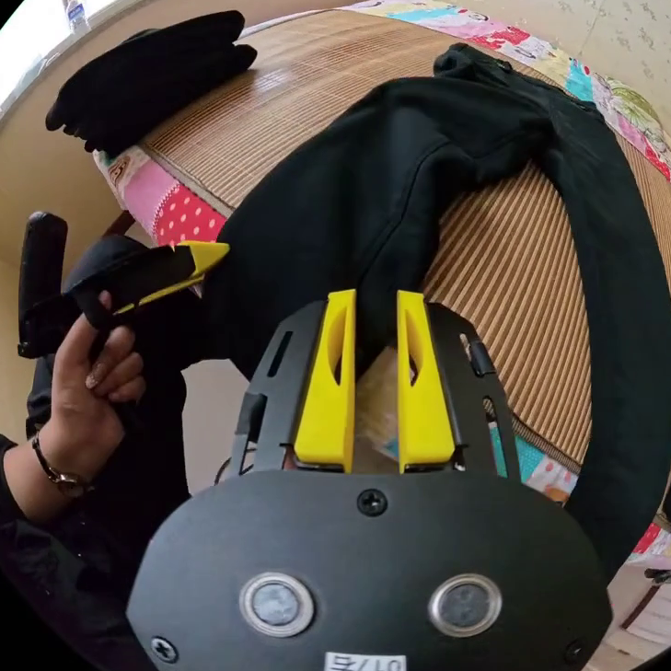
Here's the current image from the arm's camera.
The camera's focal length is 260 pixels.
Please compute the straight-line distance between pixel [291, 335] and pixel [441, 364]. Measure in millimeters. 56 mm
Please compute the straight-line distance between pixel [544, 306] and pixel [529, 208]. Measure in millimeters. 120 mm
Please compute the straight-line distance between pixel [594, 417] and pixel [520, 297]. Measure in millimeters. 141 mm
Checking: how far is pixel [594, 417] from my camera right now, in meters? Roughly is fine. 0.16 m
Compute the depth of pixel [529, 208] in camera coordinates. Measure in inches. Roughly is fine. 8 in
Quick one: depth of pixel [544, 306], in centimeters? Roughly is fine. 18 cm
